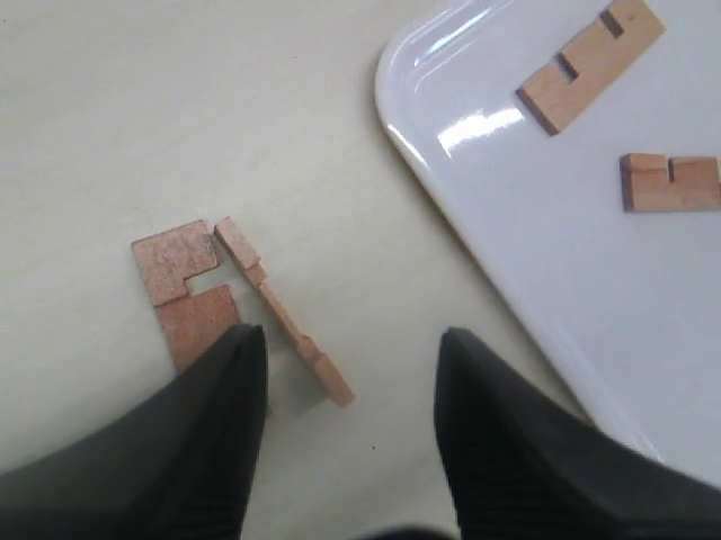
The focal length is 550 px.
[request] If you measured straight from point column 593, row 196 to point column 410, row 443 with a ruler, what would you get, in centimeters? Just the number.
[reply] 12.6
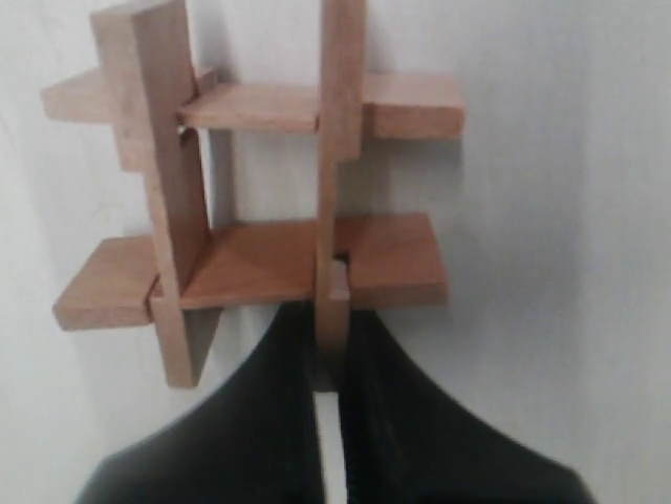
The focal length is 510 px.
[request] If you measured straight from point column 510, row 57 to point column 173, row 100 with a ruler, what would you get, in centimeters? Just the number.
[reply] 6.3
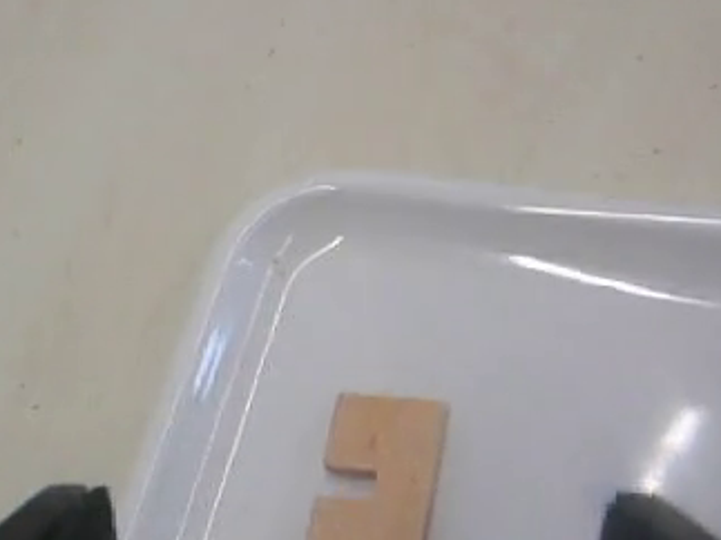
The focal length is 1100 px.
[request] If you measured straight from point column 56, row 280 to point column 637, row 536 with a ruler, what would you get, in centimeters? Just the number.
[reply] 21.0
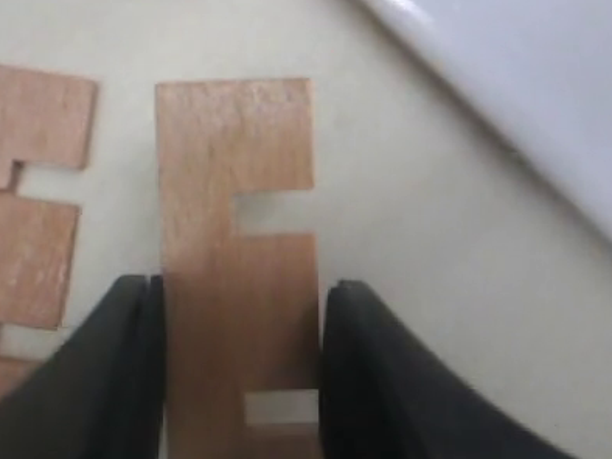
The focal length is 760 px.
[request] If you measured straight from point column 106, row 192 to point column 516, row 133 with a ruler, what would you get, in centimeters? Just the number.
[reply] 8.2
